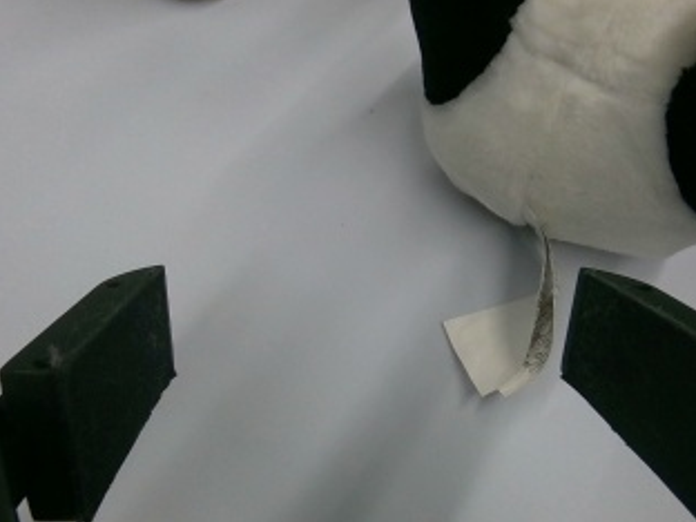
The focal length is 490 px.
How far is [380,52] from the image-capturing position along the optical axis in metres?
0.27

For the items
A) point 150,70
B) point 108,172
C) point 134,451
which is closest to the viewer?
point 134,451

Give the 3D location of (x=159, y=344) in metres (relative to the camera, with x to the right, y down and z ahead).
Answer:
(-0.037, 0.016, 0.093)

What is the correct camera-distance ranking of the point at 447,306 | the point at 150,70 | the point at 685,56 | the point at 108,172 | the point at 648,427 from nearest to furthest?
the point at 648,427 < the point at 685,56 < the point at 447,306 < the point at 108,172 < the point at 150,70

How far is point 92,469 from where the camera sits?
0.07 metres

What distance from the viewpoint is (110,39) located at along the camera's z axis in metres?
0.27

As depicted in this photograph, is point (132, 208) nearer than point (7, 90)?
Yes

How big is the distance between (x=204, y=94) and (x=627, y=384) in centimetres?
24.1

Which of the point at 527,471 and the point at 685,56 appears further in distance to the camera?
the point at 527,471

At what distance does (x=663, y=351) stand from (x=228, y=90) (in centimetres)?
24.1

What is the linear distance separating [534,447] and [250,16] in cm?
26.8

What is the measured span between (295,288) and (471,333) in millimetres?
75

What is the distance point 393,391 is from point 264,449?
53mm

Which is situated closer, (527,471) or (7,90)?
(527,471)

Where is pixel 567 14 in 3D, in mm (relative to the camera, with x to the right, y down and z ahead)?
(67, -76, 151)

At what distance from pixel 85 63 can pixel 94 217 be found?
10.4 cm

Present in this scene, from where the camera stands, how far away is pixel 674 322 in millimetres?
65

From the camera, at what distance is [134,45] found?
26.9cm

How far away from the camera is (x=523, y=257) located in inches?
8.57

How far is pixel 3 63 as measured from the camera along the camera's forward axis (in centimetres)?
25.9

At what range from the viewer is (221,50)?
0.884 feet

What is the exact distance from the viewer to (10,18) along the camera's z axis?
275 mm

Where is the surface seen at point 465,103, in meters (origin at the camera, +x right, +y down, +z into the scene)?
(0.043, -0.058, 0.179)
